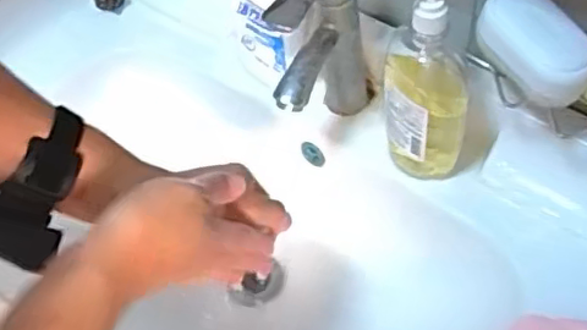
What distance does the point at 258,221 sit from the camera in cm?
52.9

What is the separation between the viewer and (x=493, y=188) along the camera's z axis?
66.0 cm

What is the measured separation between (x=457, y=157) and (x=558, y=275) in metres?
0.14

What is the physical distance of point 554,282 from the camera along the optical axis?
0.63 metres

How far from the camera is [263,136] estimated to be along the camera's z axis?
760 mm

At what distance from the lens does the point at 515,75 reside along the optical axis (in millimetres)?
528

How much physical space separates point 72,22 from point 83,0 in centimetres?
3.0

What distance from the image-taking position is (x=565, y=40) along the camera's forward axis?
51.2 centimetres

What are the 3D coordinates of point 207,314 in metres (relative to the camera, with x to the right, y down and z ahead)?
(-0.079, 0.137, 0.660)

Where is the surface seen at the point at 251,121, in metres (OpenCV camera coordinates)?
(-0.045, -0.046, 0.763)

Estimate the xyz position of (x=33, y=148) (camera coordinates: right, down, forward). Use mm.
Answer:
(-163, -10, 456)

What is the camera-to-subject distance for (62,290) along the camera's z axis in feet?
1.24

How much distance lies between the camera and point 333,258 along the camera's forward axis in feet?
2.46

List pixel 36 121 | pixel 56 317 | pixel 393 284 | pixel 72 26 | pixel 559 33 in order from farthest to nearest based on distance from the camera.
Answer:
pixel 72 26 > pixel 393 284 > pixel 559 33 > pixel 36 121 > pixel 56 317

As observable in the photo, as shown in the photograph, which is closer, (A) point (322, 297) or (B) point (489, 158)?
(B) point (489, 158)

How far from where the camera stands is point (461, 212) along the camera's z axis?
66.4 cm

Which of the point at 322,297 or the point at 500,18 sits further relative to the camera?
the point at 322,297

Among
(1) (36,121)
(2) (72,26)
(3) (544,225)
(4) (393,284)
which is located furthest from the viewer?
(2) (72,26)

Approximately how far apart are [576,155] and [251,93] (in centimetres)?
33.0

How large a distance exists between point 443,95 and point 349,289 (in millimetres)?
235

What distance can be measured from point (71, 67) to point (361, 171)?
0.35m

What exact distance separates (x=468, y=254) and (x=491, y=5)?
239 mm

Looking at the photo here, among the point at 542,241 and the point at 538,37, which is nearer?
the point at 538,37
